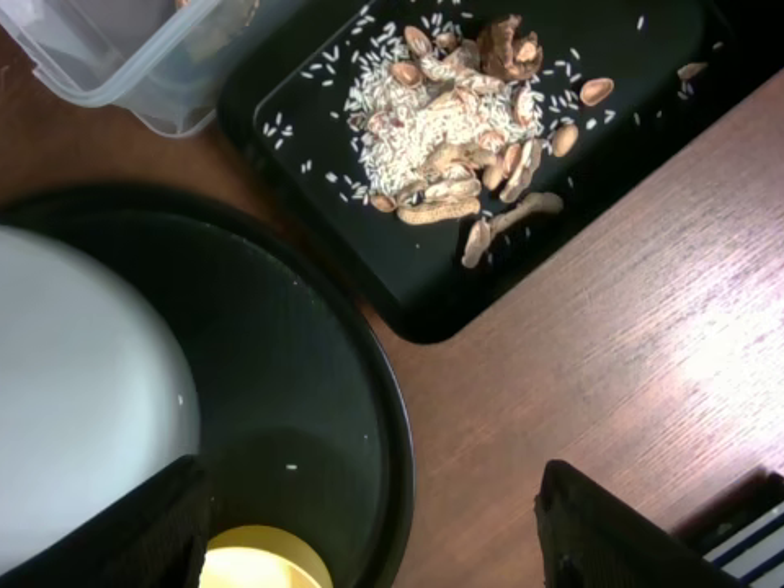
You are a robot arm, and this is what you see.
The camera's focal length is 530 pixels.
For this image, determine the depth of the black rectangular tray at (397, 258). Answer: ~32.6cm
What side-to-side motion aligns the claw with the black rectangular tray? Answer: 1.6cm to the right
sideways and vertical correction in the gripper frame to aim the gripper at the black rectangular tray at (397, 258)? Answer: 1.6cm to the right, 4.5cm down
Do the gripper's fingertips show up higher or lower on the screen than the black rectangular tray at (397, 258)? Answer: lower
